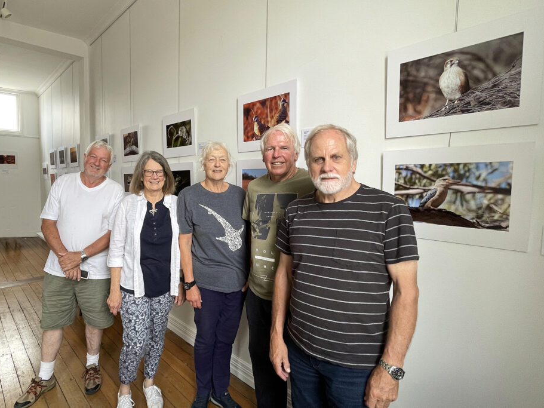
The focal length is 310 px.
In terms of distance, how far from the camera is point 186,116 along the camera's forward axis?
3194mm

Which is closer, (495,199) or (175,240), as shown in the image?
(495,199)

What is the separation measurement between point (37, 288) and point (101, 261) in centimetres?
340

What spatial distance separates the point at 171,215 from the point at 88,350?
1.58m

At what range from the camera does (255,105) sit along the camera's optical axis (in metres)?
2.42

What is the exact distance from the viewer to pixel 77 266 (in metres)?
2.37

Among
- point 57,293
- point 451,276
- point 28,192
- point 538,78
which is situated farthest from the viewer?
point 28,192

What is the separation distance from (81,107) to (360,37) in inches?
214

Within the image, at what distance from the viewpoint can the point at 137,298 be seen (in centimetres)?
208

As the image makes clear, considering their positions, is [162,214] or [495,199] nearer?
[495,199]

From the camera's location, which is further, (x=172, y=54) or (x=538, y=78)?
(x=172, y=54)

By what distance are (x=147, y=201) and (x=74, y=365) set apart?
1917 millimetres

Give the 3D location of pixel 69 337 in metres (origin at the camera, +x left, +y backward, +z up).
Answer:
(2.19, -3.42, -1.44)

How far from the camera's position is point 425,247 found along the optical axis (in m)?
1.57

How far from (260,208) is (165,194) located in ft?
2.49

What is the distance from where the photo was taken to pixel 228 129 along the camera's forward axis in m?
2.74

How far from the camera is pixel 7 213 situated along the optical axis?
8.78 m

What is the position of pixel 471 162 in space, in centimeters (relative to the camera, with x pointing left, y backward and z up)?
(-89, -136, 18)

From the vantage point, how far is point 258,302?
6.13ft

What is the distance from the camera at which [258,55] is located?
242cm

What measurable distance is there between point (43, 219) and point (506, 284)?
2.99m

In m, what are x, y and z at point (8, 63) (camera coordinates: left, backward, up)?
(5.58, -6.74, 2.98)

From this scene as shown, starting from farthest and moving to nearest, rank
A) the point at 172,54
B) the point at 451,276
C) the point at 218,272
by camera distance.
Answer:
the point at 172,54 → the point at 218,272 → the point at 451,276
